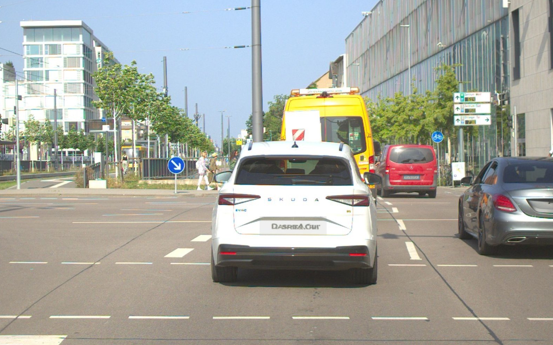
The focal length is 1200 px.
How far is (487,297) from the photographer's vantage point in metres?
12.5

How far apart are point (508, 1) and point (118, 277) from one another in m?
57.6

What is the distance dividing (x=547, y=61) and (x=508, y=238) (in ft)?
146

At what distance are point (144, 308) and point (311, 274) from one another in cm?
181

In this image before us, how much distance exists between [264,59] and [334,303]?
36969mm

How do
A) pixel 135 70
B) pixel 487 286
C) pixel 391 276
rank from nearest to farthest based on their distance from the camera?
1. pixel 487 286
2. pixel 391 276
3. pixel 135 70

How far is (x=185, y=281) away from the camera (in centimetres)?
1364

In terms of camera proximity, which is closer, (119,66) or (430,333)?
(430,333)

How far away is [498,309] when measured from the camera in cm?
1156

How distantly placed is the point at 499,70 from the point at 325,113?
50.0m

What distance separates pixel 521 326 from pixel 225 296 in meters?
3.33

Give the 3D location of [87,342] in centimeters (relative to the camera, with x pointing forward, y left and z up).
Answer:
(945, 150, -134)

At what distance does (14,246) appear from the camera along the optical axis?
18.2 m

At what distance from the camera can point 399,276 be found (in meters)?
14.5

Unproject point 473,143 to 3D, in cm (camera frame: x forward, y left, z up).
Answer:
(7985, -1310, 190)

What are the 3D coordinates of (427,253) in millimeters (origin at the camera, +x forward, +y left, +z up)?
(17699, -2232, -1193)

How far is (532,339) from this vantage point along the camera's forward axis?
31.9 ft

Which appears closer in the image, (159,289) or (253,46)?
(159,289)

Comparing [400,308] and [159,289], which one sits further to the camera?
[159,289]

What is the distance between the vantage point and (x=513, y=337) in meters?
9.86

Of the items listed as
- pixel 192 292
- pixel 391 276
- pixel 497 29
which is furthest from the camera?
pixel 497 29

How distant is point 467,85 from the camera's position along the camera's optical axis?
6505cm

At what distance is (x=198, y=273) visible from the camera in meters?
14.5
